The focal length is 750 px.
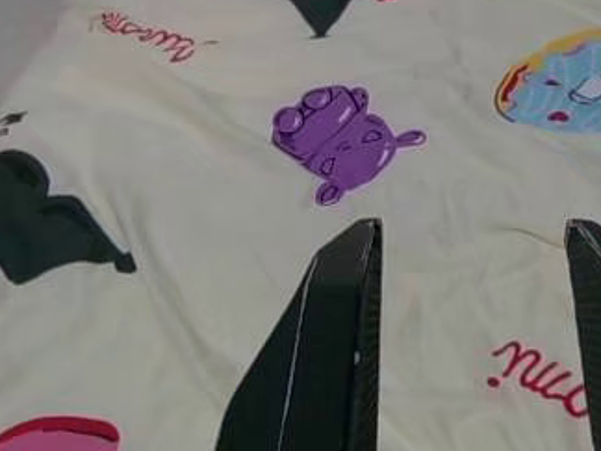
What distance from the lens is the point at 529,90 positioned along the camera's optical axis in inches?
22.02

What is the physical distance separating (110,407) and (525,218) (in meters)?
0.27

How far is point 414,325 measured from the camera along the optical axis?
0.44 metres

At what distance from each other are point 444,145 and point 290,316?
47.2 cm

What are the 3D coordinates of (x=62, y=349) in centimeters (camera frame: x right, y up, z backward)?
(-13.7, -7.1, -47.8)

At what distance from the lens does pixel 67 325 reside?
49.2cm

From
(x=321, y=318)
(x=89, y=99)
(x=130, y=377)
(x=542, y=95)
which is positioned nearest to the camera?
(x=321, y=318)

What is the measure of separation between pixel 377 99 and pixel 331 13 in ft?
0.50

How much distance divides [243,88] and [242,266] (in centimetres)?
20.2

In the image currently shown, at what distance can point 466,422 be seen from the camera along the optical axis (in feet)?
1.27

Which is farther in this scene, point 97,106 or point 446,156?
point 97,106

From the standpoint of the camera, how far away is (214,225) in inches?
20.91

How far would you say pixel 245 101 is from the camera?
62.9 centimetres

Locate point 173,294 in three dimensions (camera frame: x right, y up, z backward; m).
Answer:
(-0.077, -0.041, -0.493)

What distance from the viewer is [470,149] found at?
53.2 centimetres

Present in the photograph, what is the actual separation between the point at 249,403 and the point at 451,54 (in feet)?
1.89

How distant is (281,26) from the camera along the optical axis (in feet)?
2.31

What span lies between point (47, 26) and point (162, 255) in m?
0.47

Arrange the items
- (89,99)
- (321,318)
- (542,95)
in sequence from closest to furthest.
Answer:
(321,318) → (542,95) → (89,99)

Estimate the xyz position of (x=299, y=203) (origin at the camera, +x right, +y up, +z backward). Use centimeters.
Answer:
(0.0, 1.6, -53.4)

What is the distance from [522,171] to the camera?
1.659 ft

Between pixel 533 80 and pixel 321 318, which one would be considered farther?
pixel 533 80

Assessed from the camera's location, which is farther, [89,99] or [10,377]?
[89,99]
